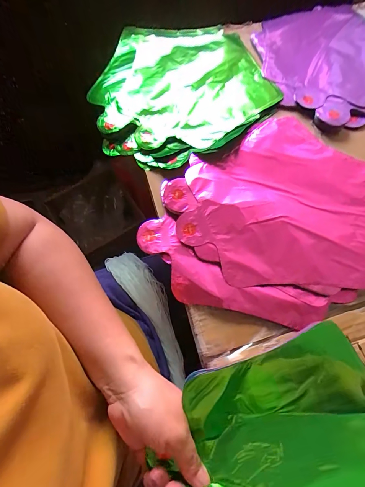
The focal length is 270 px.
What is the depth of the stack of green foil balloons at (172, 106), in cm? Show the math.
Opposite edges: (87, 97), (282, 97)
Real size ~ 29.8 cm
Size in the image = 282 - 87 = 195 px
Depth = focal length * real size / size in the image = 270 * 29.8 / 195 = 41.3 cm
